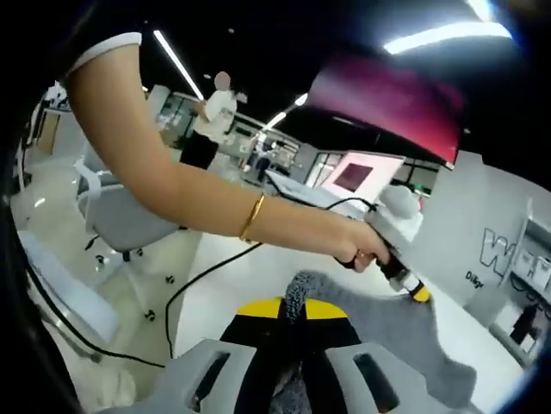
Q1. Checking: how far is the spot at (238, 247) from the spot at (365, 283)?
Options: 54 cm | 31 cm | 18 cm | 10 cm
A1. 31 cm

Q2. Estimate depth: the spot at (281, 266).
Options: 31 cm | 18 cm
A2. 31 cm

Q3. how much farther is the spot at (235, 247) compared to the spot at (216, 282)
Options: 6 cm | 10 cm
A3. 10 cm

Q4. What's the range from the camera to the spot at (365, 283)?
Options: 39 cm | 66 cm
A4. 39 cm

